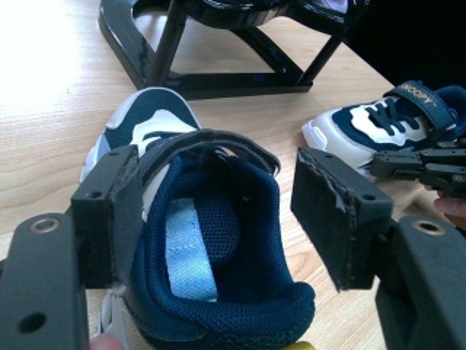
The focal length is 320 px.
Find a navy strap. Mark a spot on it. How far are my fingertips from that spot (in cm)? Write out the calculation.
Where the fingertips would meet: at (226, 180), depth ≈ 11.2 cm
Navy strap: at (411, 91), depth ≈ 36.0 cm
Ahead = object depth − fingertip depth = 36.0 − 11.2 = 24.8 cm
Right of the fingertips ≈ 23.5 cm
Down from the fingertips ≈ -9.8 cm
Total distance = √(ahead² + right² + down²) = √(24.8² + 23.5² + (-9.8)²) = 35.5 cm
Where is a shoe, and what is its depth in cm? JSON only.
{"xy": [214, 315], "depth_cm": 9.2}
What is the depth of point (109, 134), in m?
0.202
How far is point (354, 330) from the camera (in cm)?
22.7
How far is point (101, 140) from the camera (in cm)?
20.9
